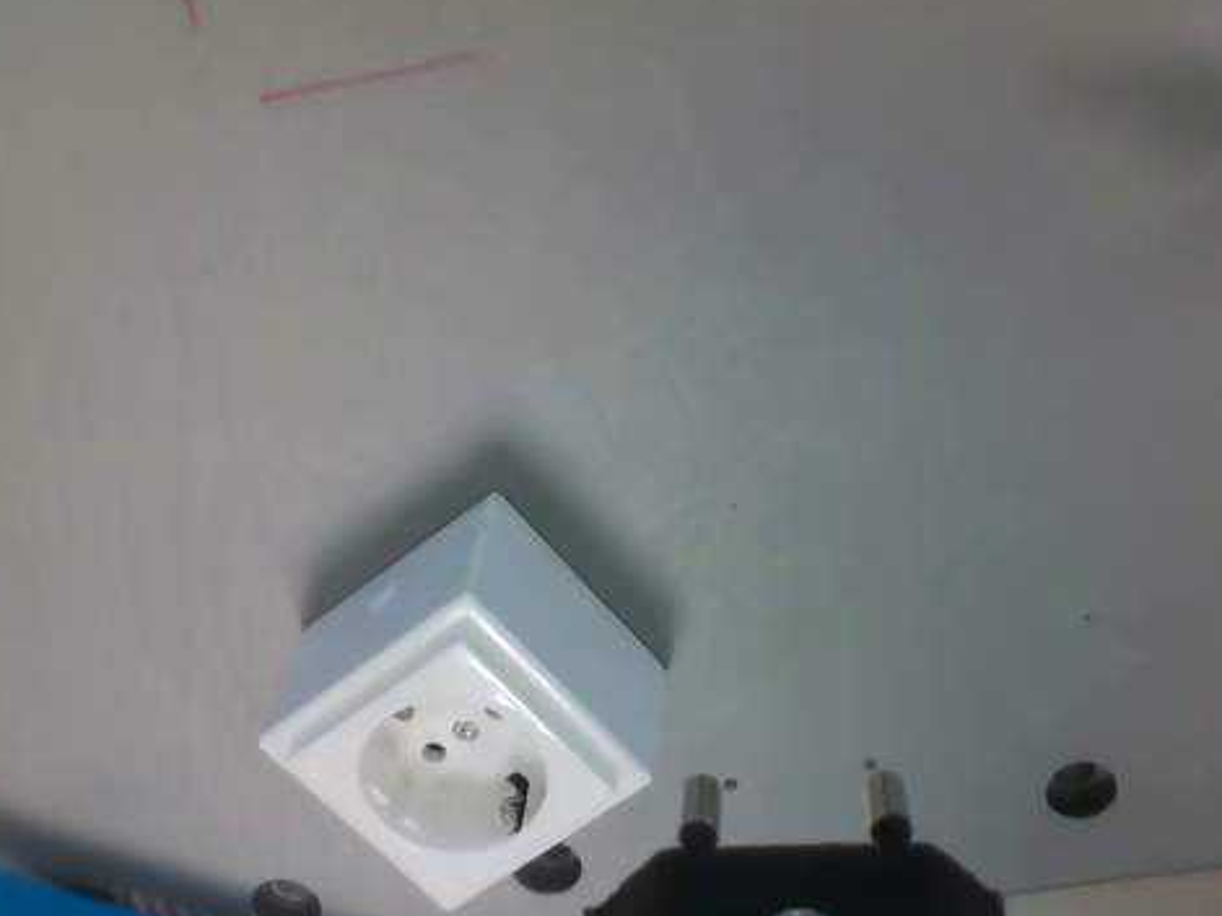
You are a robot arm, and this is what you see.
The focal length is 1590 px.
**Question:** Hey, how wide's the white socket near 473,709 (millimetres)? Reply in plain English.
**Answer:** A gripper closing on the white socket near 473,709 needs an opening of about 74 mm.

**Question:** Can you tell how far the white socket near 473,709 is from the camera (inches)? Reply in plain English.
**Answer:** The white socket near 473,709 has a depth from the camera of 13.8 in.

